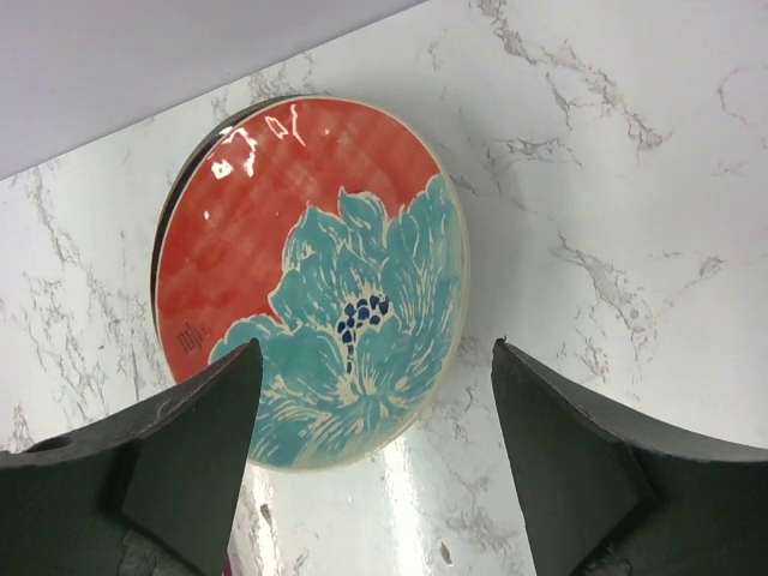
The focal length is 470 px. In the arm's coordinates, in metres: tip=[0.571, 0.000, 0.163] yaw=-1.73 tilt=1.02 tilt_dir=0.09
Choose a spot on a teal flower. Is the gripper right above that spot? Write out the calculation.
Teal flower: pixel (366, 300)
Where the gripper would land: (440, 348)
Gap right in the image ≈ -0.047 m
Gap up in the image ≈ 0.026 m
Image right, in the arm's axes = (cos(yaw), sin(yaw)) = (cos(-1.73), sin(-1.73)) = (-0.159, -0.987)
Image up, in the arm's axes = (-sin(yaw), cos(yaw)) = (0.987, -0.159)
Move = gap right × image right + gap up × image up = -0.047 × (-0.159, -0.987) + 0.026 × (0.987, -0.159) = (0.033, 0.042) m
New position = tip + move = (0.571, 0.000) + (0.033, 0.042) = (0.604, 0.042) m
Length of the move = √(0.033² + 0.042²) = 0.053 m
Lined up (within 0.02 m)? 0.053 ≥ 0.02, so no
